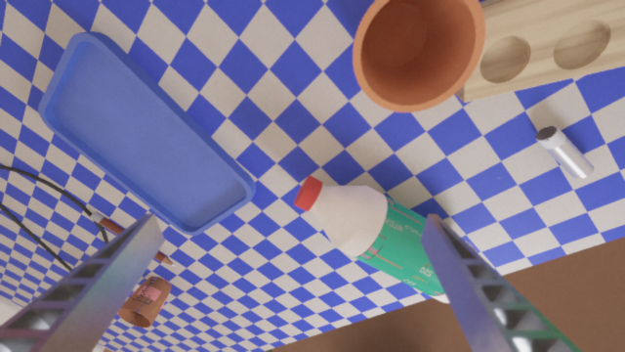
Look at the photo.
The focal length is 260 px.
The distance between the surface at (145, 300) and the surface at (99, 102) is 28.9 cm.
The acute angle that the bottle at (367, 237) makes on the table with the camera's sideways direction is 28 deg.
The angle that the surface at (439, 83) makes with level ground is 89 deg.
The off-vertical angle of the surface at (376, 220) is 40 deg.
